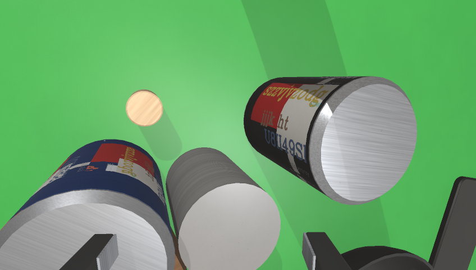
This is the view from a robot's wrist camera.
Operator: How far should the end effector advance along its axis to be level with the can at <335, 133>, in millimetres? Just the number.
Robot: 41
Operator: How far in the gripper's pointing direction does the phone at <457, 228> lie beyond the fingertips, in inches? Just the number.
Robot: 8.7
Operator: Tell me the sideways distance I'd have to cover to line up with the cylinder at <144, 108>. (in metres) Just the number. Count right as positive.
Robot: -0.050
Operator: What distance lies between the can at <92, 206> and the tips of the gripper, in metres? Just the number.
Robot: 0.050
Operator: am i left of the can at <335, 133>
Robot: Yes.
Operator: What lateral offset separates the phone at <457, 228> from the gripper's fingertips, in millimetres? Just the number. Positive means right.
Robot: 298
